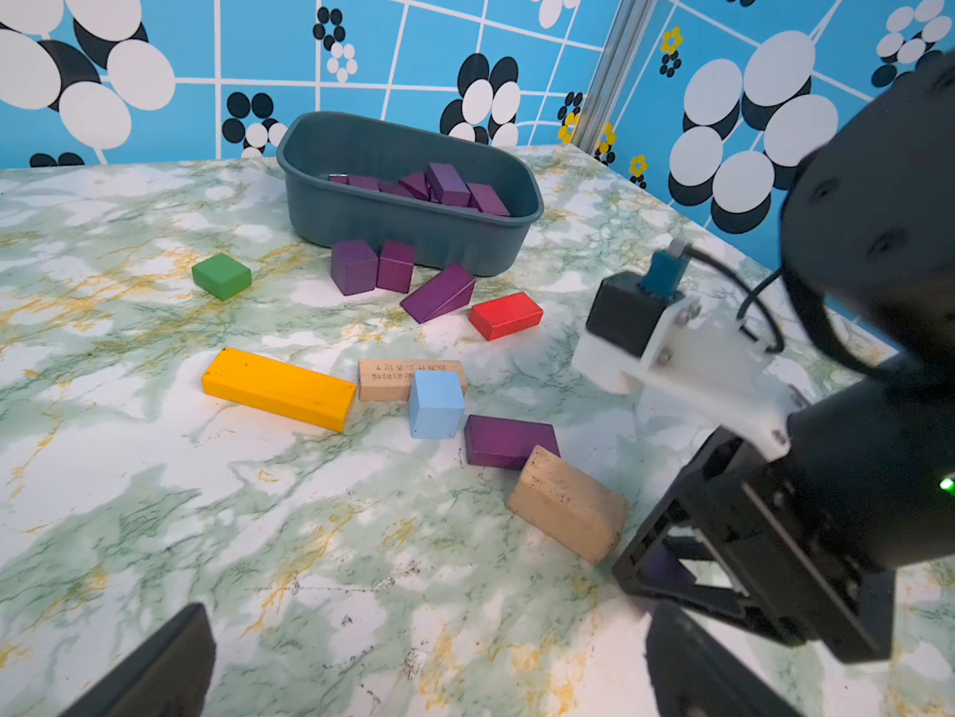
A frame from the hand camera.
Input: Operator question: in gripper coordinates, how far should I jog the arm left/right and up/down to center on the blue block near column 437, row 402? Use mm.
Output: 11mm right / 65mm down
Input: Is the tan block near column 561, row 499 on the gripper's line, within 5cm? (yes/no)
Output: no
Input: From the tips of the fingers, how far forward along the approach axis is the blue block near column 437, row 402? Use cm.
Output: 20.0cm
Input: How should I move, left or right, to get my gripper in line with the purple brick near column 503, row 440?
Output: right
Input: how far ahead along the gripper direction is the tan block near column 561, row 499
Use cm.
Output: 14.4cm
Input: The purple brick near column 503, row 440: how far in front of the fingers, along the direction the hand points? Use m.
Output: 0.197m
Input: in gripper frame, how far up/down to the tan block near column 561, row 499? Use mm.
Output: 96mm down
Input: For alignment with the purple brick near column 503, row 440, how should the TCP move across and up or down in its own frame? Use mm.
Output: 58mm right / 92mm down
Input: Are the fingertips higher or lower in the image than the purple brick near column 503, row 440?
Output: lower
